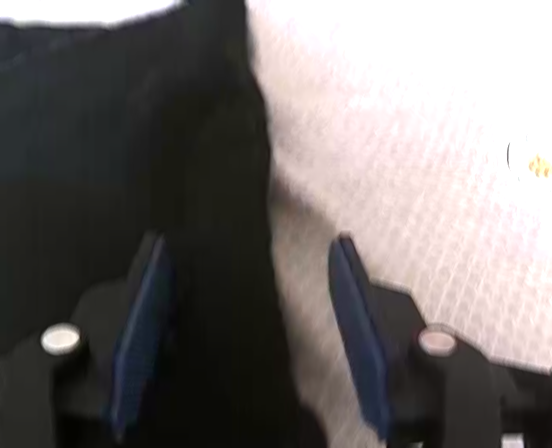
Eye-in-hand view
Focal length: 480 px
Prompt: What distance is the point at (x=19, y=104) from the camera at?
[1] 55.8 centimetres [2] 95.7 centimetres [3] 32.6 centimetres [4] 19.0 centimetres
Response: 4

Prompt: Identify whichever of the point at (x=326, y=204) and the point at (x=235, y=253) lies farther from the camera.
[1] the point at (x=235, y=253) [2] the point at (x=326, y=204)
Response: 2

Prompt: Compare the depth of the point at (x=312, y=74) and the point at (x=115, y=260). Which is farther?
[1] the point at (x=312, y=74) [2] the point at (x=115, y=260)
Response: 1

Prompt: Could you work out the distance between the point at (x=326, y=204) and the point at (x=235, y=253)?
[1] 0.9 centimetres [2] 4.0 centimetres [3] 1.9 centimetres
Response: 2

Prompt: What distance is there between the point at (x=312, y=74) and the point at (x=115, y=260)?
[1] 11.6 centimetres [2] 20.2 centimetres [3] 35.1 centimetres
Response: 1

